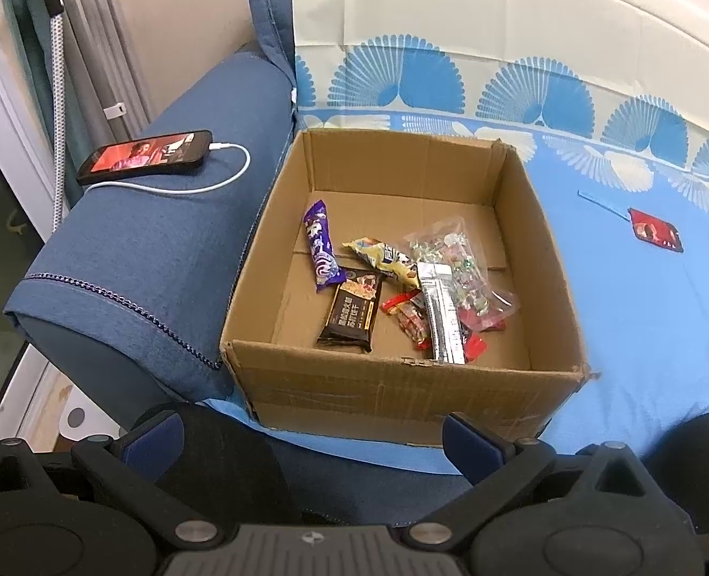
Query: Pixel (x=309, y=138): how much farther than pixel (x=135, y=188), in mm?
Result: Around 141 mm
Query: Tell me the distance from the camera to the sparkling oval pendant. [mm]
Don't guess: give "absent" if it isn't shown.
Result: absent
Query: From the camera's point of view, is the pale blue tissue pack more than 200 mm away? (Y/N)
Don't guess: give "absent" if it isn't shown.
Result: absent
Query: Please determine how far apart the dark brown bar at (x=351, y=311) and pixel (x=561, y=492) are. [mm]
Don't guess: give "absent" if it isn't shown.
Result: Around 327 mm
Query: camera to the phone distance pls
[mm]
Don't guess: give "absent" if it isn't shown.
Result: Around 390 mm
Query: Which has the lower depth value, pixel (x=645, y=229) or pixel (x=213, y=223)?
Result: Pixel (x=213, y=223)
